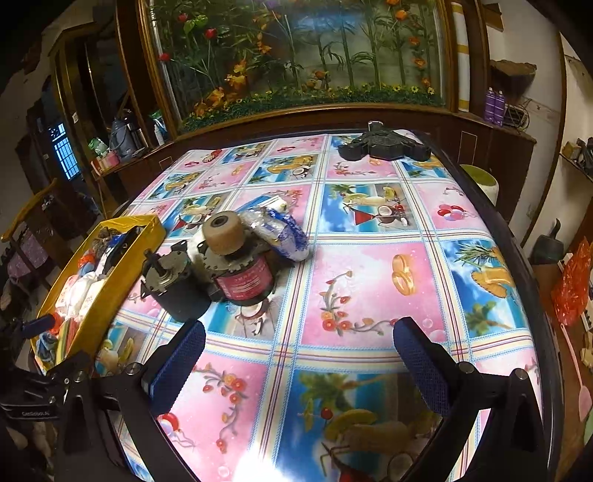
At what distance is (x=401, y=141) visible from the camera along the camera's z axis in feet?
1.218

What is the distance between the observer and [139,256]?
0.814 feet

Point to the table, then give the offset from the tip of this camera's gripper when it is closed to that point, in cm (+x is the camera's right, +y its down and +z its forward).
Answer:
(371,267), offset (6.3, -2.5, 7.0)

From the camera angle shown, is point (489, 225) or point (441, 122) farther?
point (441, 122)

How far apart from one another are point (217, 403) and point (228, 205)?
10.49 inches

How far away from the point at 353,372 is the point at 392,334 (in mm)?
40

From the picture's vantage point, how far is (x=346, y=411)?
11.7cm

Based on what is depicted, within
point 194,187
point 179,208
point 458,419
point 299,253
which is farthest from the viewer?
point 194,187

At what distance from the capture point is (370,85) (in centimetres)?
96.8

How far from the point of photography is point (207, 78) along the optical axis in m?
0.998

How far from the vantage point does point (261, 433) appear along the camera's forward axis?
11.1cm

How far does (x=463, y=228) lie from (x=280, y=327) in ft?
0.730

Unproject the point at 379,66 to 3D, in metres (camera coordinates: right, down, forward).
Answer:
(0.436, -1.039, 0.884)

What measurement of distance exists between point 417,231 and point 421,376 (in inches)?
7.29

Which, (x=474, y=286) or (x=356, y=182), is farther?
(x=356, y=182)

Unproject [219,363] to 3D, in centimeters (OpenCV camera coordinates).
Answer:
(-6.1, 8.3, 15.3)

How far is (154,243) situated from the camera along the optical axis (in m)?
0.274

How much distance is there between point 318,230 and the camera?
24.7cm
